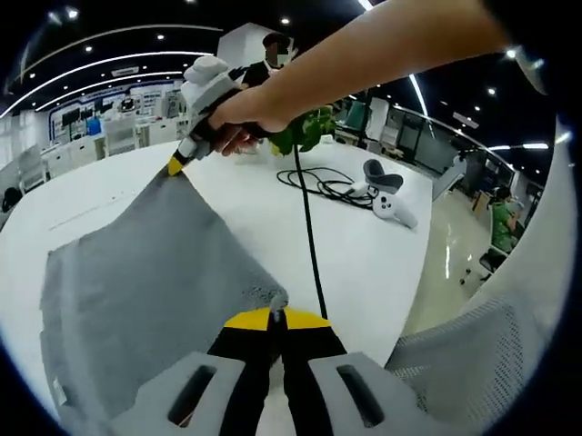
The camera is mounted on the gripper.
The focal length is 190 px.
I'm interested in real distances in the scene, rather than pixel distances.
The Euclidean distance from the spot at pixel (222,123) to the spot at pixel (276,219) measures 20.7cm.
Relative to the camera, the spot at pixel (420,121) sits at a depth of 439.2cm.
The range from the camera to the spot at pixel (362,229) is 39.8cm.
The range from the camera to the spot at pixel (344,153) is 115.1cm.
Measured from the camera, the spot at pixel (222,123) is 24.0cm away.
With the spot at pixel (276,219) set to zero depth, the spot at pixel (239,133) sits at -10.1cm.
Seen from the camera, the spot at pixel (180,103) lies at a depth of 264.4cm.
